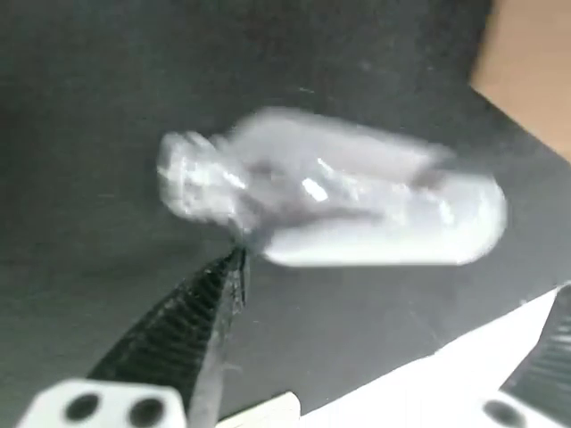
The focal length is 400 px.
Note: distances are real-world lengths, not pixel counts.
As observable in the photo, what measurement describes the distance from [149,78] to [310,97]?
48mm

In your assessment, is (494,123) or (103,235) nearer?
(103,235)

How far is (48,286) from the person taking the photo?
0.431 ft

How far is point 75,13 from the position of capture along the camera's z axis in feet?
0.269

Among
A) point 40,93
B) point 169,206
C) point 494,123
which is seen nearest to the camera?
point 40,93

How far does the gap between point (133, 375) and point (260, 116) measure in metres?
0.074

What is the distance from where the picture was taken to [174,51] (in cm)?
9.7

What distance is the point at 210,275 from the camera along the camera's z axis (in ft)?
0.378

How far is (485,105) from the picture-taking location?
163mm

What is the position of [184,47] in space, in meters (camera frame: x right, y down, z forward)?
(-0.023, -0.038, 0.097)

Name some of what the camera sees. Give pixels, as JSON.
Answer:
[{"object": "blurred bottle", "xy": [330, 191]}]

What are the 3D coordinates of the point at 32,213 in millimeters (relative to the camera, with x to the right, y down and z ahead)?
(-67, 1, 110)

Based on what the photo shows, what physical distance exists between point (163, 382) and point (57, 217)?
0.061m

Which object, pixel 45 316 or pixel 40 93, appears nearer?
pixel 40 93

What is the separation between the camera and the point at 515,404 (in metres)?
0.072

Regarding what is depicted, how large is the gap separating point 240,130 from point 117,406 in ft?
0.245

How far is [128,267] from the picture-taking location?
14.1 cm

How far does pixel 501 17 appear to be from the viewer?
12.6 centimetres
